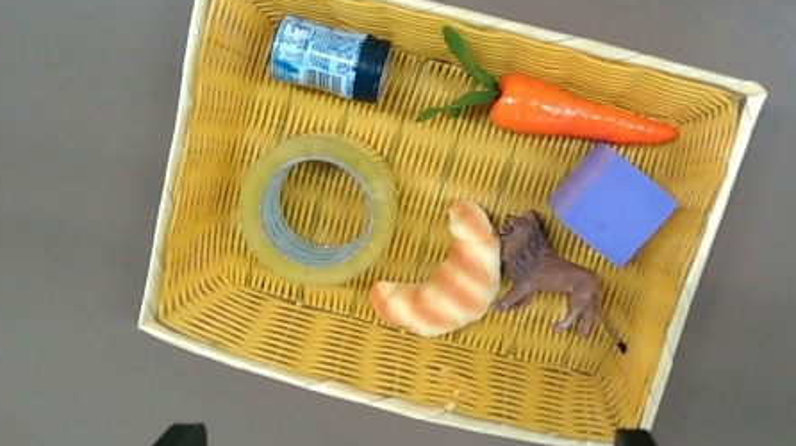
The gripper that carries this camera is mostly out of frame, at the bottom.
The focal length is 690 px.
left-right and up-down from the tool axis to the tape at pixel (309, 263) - Left by 0.099 metres; down by 0.031 metres.
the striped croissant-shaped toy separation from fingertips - 0.364 metres.
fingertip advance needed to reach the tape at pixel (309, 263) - 0.343 metres.
